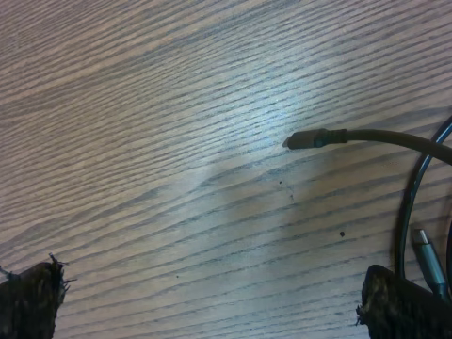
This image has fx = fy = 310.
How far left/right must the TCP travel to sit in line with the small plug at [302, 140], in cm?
5.1 centimeters right

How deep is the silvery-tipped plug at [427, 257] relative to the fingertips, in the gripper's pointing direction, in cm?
5.7 centimeters

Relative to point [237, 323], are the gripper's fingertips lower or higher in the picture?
higher

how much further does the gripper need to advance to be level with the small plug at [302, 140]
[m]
0.099 meters

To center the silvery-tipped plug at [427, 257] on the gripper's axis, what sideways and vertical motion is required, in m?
0.113 meters right / 0.040 meters down

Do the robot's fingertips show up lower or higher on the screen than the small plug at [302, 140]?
lower

